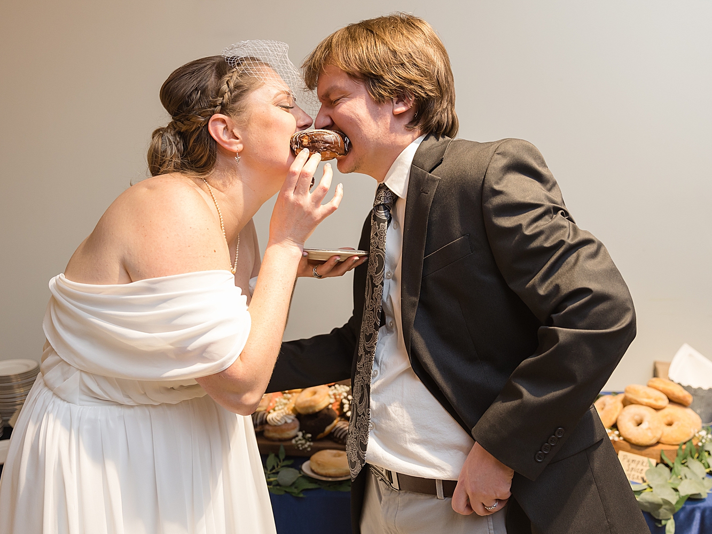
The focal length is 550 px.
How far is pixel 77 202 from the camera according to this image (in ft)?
10.5

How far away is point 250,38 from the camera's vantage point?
3.00 m

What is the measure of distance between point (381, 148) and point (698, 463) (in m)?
1.86

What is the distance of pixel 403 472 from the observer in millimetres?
1552

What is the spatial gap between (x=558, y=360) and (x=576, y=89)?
7.08 ft

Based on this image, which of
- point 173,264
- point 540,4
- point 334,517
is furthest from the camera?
point 540,4

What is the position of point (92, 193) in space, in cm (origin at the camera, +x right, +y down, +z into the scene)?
(-154, -43, 318)

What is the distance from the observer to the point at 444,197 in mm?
1479

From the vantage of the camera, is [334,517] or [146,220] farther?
[334,517]

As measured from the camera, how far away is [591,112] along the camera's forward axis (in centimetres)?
297

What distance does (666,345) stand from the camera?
3200 millimetres

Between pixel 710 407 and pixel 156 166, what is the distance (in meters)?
2.69

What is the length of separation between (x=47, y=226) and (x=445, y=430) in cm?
278

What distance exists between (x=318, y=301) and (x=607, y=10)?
7.15 ft

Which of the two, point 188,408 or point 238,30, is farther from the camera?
point 238,30

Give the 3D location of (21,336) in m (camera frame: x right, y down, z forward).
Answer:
(-2.06, 0.43, 3.34)

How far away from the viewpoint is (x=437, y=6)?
2.93 metres

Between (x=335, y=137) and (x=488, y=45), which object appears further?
(x=488, y=45)

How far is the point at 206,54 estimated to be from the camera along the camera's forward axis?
10.1 feet

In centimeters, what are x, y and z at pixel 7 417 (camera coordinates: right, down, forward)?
(-179, 77, 278)

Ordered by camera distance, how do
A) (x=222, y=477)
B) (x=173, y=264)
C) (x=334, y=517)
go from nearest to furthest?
(x=173, y=264)
(x=222, y=477)
(x=334, y=517)

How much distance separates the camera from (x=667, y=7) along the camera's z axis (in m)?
2.86

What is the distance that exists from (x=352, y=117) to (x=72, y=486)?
1.27 meters
